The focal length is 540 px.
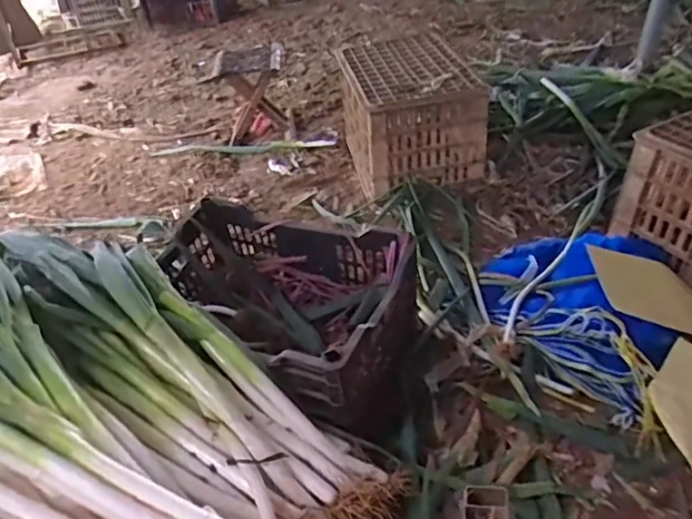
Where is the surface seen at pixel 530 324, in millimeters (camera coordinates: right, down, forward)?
(361, 127, 1066)

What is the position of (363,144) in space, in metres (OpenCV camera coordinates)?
(0.047, -0.310, 1.469)

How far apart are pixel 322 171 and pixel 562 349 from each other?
937 millimetres

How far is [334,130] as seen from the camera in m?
1.825

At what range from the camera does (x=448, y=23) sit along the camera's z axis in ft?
8.261

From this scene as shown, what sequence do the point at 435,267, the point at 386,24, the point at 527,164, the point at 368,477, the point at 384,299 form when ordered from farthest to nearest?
the point at 386,24
the point at 527,164
the point at 435,267
the point at 384,299
the point at 368,477

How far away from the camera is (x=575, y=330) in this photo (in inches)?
39.18

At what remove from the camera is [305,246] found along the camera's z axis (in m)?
1.070

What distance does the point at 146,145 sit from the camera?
6.567ft

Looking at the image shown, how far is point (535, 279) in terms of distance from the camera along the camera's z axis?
116.5 centimetres

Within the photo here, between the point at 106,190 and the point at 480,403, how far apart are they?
136.0cm

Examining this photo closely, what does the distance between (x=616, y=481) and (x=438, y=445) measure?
28.6cm

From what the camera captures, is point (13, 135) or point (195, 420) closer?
point (195, 420)

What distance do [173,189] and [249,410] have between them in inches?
43.21

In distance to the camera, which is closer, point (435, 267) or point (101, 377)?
point (101, 377)

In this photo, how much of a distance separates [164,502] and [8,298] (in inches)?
15.62

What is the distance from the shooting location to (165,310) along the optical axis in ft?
2.727

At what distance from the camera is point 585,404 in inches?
38.24

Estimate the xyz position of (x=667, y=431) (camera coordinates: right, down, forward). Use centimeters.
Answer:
(52.1, 27.8, 87.9)

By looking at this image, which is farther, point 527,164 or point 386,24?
point 386,24

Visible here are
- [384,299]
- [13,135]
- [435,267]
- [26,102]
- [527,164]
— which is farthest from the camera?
[26,102]

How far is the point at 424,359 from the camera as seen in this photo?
1054 millimetres

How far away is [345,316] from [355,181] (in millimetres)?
660
